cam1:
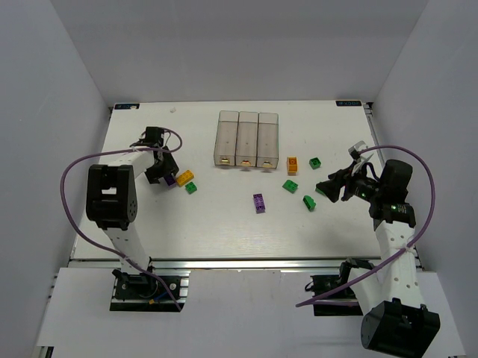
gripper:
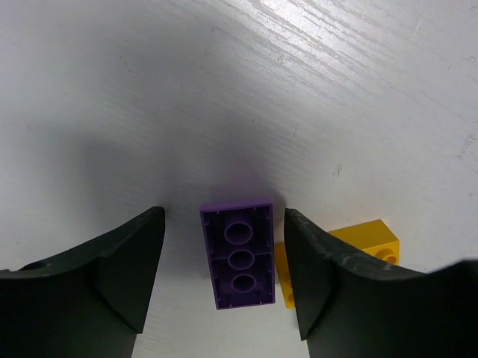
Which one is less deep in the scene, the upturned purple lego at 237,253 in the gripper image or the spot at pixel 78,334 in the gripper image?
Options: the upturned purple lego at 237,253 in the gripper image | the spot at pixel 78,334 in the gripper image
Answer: the spot at pixel 78,334 in the gripper image
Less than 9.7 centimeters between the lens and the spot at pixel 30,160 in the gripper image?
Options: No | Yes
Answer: No
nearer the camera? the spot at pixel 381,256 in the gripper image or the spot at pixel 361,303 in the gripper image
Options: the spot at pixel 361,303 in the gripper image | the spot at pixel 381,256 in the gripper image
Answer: the spot at pixel 361,303 in the gripper image
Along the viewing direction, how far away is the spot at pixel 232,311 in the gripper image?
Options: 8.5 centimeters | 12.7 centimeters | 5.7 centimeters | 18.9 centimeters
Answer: 18.9 centimeters
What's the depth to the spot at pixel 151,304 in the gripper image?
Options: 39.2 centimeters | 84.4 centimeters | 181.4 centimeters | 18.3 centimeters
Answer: 18.3 centimeters
